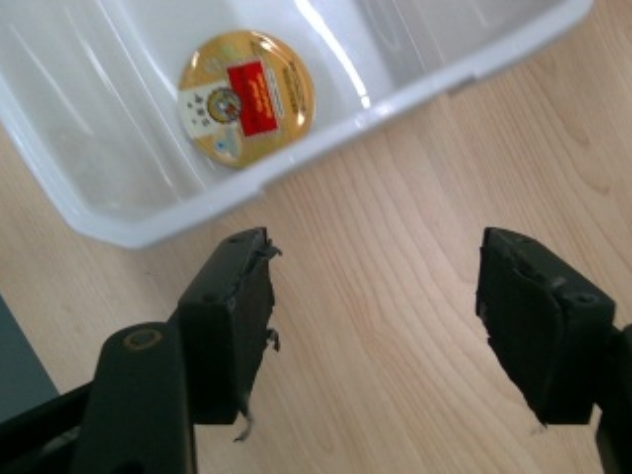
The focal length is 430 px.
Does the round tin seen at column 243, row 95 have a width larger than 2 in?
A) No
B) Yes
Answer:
B)
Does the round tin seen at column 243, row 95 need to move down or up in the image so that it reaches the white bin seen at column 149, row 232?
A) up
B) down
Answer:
B)
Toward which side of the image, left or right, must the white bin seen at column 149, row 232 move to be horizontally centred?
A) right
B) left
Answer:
A)
